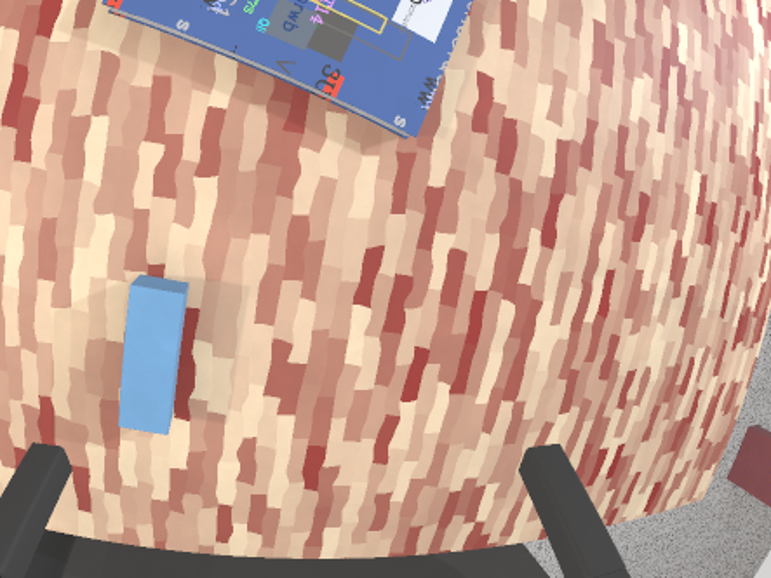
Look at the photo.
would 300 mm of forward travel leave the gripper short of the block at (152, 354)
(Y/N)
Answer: N
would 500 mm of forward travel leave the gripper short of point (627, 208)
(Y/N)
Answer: N
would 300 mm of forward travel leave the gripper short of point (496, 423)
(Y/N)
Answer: N
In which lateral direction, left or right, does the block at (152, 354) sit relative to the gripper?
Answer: Confirmed: left.
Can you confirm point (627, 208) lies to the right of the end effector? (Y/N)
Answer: Y
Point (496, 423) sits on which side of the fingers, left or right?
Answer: It's right for point (496, 423).
